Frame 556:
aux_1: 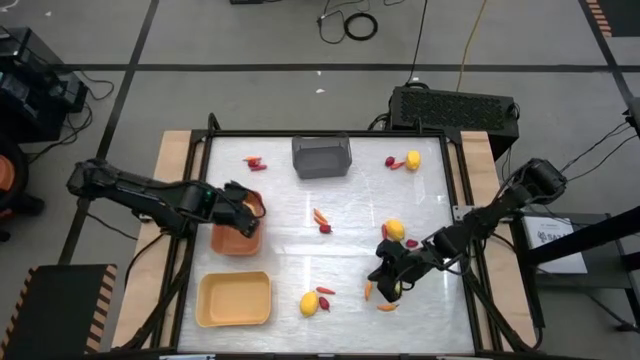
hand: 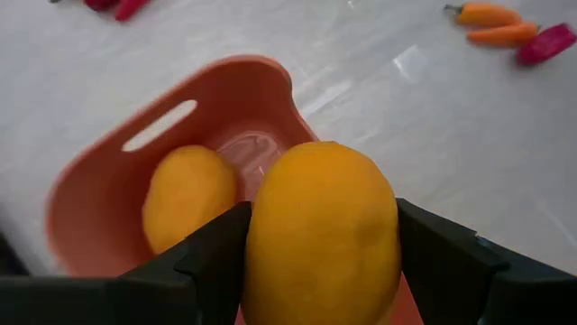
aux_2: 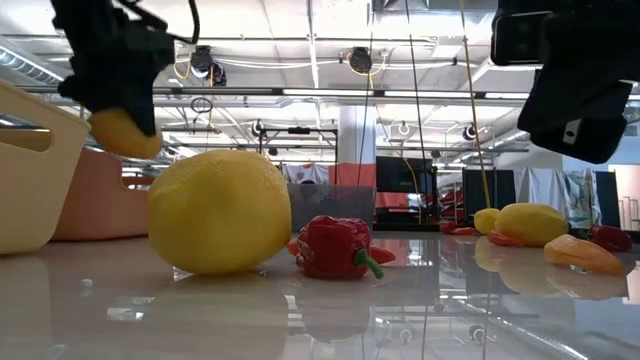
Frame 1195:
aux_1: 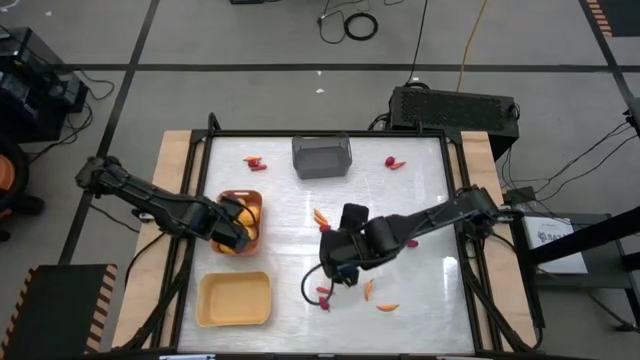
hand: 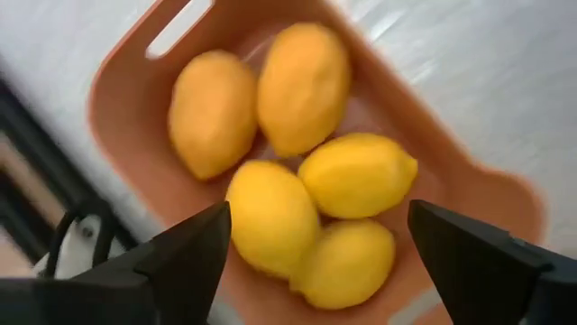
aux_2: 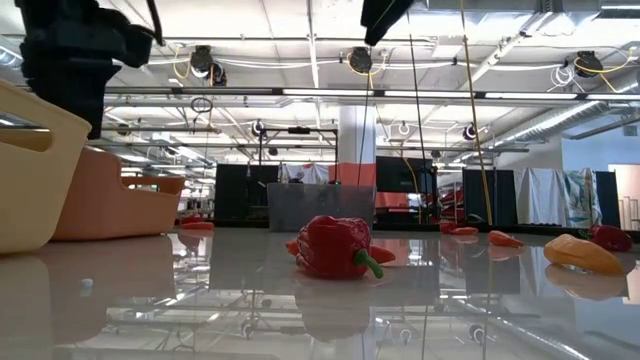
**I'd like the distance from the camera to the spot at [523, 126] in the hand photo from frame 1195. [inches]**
7.6 inches

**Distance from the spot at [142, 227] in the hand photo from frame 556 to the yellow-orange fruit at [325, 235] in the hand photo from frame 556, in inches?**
6.0 inches

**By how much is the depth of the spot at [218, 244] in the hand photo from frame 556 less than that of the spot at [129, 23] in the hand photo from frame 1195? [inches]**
6.0 inches

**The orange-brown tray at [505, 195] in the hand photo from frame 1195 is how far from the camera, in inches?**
5.4 inches

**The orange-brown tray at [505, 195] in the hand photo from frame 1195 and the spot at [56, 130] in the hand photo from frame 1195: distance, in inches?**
12.5 inches

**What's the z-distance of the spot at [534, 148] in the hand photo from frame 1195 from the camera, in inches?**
7.6 inches

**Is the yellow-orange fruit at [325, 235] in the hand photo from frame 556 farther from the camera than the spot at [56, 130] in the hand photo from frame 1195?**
nope

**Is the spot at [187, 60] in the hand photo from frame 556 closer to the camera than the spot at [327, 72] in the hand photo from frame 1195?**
nope

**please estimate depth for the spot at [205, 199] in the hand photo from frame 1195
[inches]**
7.2 inches

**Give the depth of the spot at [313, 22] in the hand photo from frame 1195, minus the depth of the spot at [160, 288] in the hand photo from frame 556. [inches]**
5.2 inches

